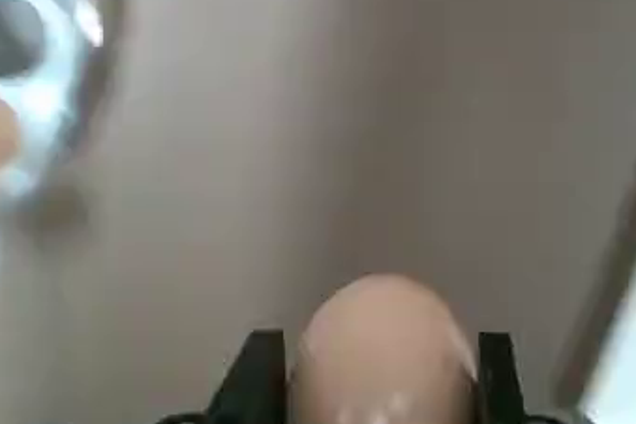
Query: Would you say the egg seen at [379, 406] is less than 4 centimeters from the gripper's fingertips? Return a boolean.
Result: true
